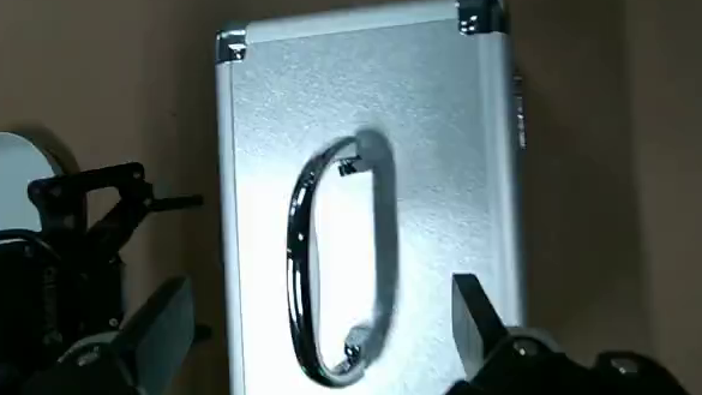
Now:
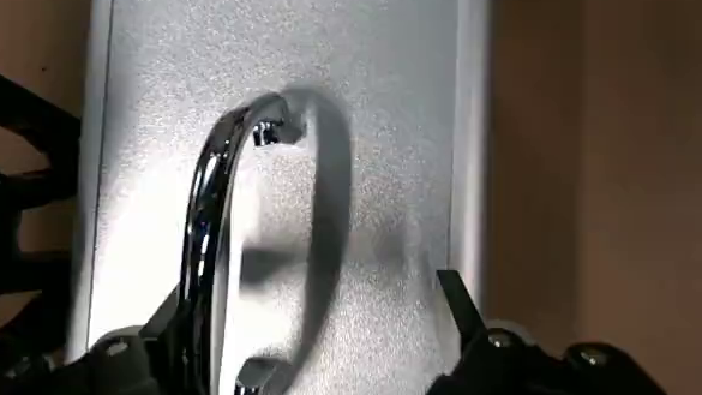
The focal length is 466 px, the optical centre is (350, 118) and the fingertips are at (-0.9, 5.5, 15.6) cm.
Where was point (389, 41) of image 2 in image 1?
[430, 88]
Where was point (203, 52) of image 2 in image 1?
[297, 109]
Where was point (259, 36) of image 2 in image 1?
[335, 94]
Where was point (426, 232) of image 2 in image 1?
[472, 229]
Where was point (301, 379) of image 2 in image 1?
[391, 341]
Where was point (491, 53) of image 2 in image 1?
[509, 89]
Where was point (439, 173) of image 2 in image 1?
[477, 185]
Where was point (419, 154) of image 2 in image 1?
[460, 172]
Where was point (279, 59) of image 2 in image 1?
[351, 109]
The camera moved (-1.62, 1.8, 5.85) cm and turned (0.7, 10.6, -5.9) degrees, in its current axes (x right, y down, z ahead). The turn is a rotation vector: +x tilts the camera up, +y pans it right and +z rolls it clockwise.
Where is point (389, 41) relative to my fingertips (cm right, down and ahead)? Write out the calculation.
Match in image 1: (430, 88)
Lens distortion: small
Without the rotation = (430, 88) rotated by (-0.7, -10.6, 5.9) degrees = (345, 98)
Shift in y = 98 − 41 = 57 px
Pixels from centre = 98 − 118 = -20 px
Depth = (focal length × move down − pixels from centre × move ahead) / shift = (466 × 1.8 − (-20) × 5.85) / 57 = (838.8 − (-117)) / 57 = 955.8 / 57 = 16.8 cm
Right of the camera = (x − centre x) × depth / focal length = (389 − 350) × 16.8 / 466 = 1.4 cm
Down from the camera = (y − centre y) × depth / focal length = (41 − 118) × 16.8 / 466 = -2.8 cm
From the fingertips = (right, down, depth) − fingertips = (1.4, -2.8, 16.8) − (-0.9, 5.5, 15.6) = (2.3, -8.3, 1.2) cm
Between the fingers? no
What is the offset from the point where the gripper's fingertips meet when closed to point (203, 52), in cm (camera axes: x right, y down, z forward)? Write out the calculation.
Match in image 1: (297, 109)
Lens distortion: small
Without the rotation = (297, 109) rotated by (-0.7, -10.6, 5.9) degrees = (208, 104)
Shift in y = 104 − 52 = 52 px
Pixels from centre = 104 − 118 = -14 px
Depth = (focal length × move down − pixels from centre × move ahead) / shift = (466 × 1.8 − (-14) × 5.85) / 52 = (838.8 − (-81.9)) / 52 = 920.7 / 52 = 17.7 cm
Right of the camera = (x − centre x) × depth / focal length = (203 − 350) × 17.7 / 466 = -5.6 cm
Down from the camera = (y − centre y) × depth / focal length = (52 − 118) × 17.7 / 466 = -2.5 cm
From the fingertips = (right, down, depth) − fingertips = (-5.6, -2.5, 17.7) − (-0.9, 5.5, 15.6) = (-4.7, -8.0, 2.1) cm
Between the fingers? no
